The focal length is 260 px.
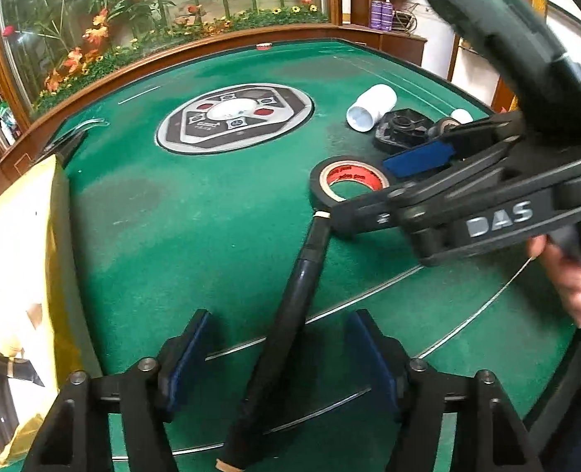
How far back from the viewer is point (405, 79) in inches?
14.09

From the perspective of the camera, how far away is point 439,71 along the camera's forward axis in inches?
45.37

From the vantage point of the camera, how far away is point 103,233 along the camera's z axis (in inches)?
6.59

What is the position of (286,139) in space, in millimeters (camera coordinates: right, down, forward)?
(-4, -90, 226)

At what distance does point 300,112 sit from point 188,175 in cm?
14.4

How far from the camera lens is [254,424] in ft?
0.292

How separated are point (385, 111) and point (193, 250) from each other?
218 mm

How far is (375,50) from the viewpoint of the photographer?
1.550ft

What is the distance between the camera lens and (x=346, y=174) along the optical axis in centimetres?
18.1

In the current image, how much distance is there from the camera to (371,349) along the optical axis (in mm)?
82

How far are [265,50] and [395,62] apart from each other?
311mm

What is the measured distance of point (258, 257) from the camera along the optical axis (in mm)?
149

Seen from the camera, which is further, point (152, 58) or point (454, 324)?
point (152, 58)

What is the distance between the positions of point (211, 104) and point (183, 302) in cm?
27.3

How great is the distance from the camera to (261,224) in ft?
0.539

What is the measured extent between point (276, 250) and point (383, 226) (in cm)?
6.5

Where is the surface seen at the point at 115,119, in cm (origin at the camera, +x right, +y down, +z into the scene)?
(-29.5, -20.5, 32.6)

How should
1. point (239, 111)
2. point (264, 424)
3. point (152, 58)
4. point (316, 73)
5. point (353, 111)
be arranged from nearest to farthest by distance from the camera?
point (264, 424)
point (353, 111)
point (239, 111)
point (316, 73)
point (152, 58)

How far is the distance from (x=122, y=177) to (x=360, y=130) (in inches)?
9.51

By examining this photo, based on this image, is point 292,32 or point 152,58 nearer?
point 152,58

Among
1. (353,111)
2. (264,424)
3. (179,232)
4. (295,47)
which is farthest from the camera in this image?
(295,47)

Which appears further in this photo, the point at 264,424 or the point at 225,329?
the point at 225,329

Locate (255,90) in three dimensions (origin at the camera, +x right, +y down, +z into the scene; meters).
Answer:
(-0.047, -0.205, 0.313)
